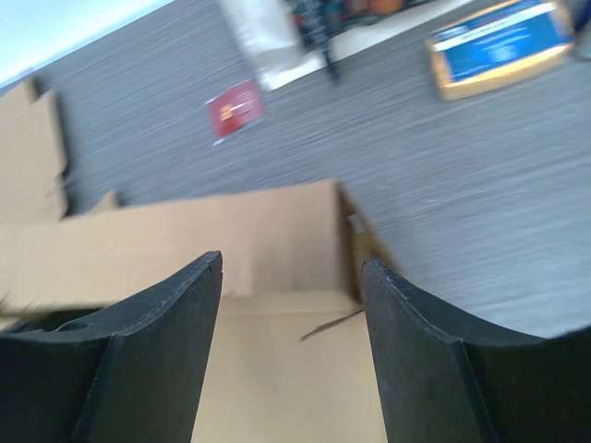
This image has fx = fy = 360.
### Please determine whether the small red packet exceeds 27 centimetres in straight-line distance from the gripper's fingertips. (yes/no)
Yes.

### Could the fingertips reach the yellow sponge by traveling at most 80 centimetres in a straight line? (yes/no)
Yes.

